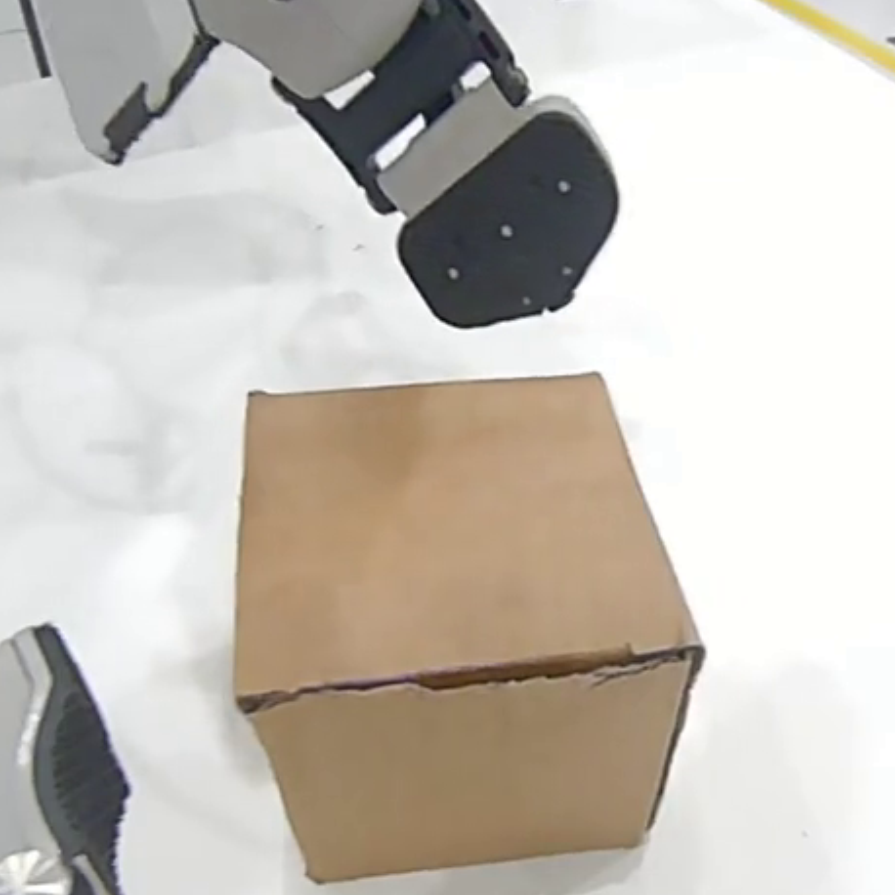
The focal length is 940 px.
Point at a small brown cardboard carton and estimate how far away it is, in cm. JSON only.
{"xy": [464, 632], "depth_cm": 17.3}
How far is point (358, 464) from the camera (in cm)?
19.7
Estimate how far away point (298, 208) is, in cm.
41.4
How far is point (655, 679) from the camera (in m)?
0.178
